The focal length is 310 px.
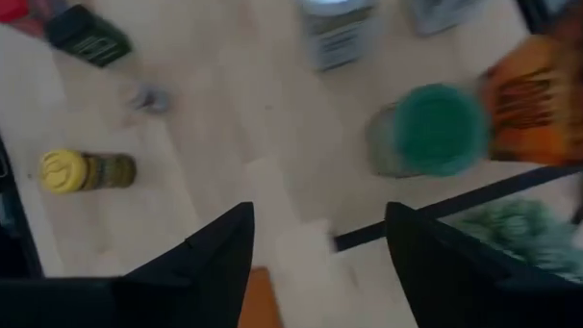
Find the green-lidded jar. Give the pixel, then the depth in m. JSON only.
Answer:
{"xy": [432, 125], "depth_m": 0.165}

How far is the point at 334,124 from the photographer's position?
273 millimetres

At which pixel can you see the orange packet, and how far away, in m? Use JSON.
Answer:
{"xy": [533, 85], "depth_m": 0.184}

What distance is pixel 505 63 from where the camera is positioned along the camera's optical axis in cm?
20.9

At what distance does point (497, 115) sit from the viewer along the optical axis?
221 mm

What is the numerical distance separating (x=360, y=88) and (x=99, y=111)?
38.2cm

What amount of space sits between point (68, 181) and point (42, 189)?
180 millimetres

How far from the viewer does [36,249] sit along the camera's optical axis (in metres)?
0.457

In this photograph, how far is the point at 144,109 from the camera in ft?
1.390

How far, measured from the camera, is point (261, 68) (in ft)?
1.393

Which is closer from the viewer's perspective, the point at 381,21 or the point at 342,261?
the point at 381,21

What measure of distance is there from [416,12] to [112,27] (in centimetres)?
37.7

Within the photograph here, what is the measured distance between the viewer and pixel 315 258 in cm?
41.3

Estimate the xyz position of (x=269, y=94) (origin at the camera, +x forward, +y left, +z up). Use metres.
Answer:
(0.423, 0.029, 0.094)

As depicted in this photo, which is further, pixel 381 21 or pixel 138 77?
pixel 138 77

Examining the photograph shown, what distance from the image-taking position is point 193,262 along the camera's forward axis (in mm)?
64

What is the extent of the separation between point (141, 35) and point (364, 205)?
394mm

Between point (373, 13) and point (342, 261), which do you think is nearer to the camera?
point (373, 13)

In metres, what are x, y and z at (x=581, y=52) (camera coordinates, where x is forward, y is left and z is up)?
(0.151, -0.141, 0.054)
